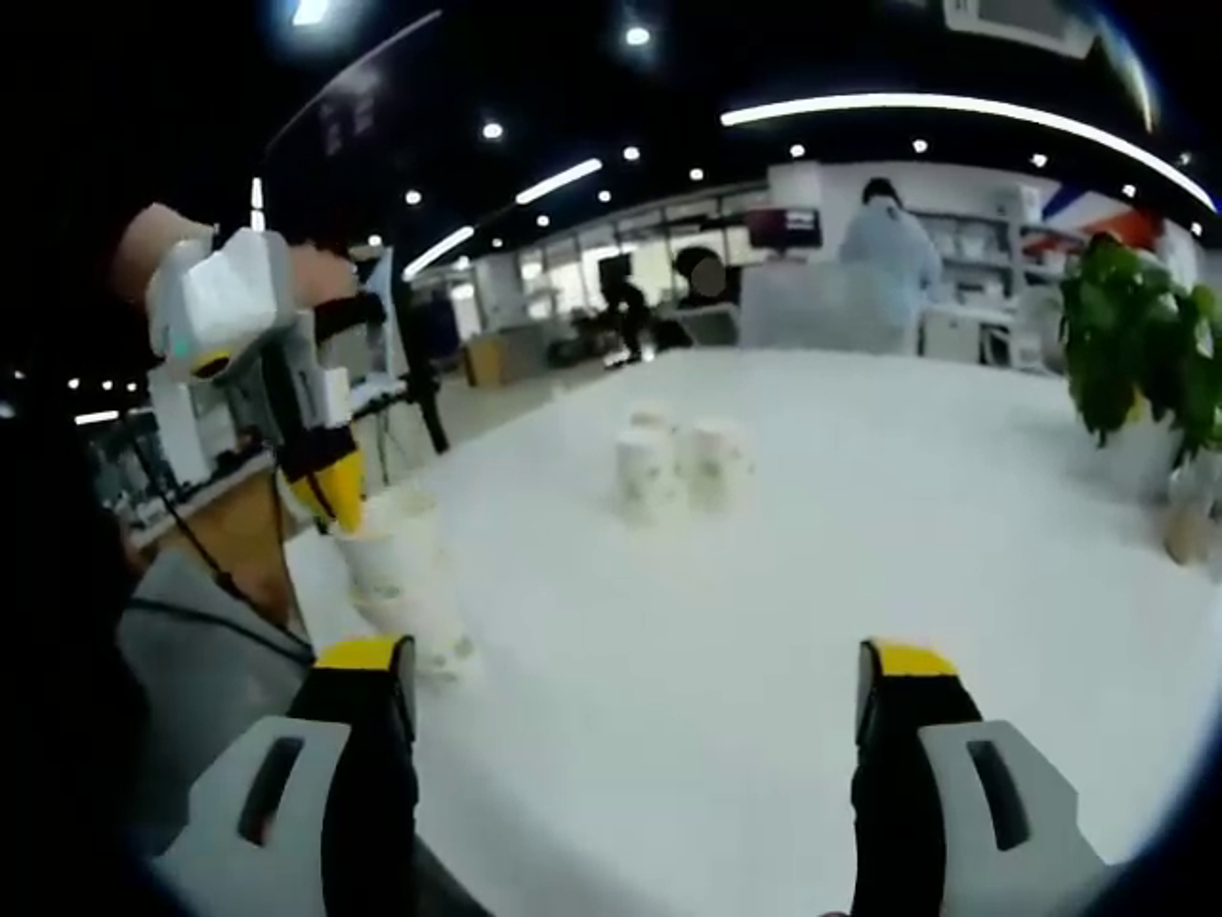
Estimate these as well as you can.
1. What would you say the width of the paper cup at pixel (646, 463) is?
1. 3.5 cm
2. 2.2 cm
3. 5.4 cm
3
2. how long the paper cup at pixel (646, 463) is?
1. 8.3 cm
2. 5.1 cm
1
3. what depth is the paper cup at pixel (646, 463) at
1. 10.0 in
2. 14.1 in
2
